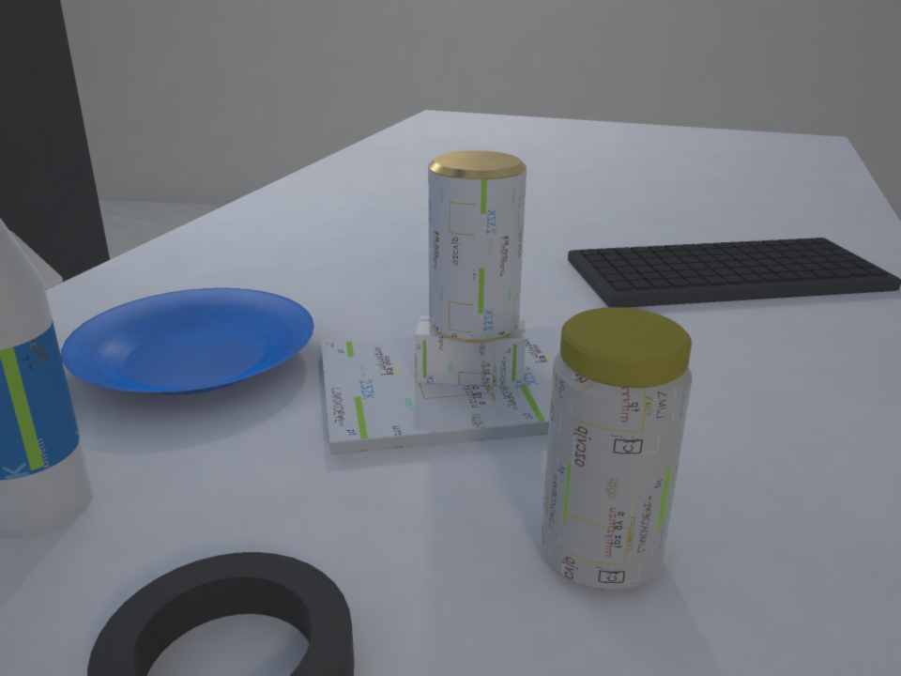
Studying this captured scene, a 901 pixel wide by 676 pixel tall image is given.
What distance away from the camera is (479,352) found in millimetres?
566

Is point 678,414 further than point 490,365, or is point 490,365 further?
point 490,365

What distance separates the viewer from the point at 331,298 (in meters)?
0.754

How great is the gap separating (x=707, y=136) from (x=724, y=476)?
111.6cm

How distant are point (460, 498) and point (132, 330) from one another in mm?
346

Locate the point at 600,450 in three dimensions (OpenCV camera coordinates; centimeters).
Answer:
(7.0, 5.2, 36.5)

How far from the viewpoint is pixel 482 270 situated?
1.721 ft

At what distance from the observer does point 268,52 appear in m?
3.200

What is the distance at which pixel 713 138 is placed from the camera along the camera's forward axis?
1450mm

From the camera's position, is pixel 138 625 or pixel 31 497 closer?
pixel 138 625

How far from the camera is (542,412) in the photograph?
545 mm

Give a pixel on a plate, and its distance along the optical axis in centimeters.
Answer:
[187, 341], 65.8 centimeters

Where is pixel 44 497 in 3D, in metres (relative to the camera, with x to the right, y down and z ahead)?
(-0.225, 0.088, 0.435)

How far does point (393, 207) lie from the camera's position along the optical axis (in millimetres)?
1033

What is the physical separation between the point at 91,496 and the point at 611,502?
1.011ft

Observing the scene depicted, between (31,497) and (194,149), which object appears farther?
(194,149)

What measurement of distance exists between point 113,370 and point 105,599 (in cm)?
24.6

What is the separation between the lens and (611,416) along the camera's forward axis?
1.168 feet

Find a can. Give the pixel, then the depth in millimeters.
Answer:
[475,244], 516 millimeters
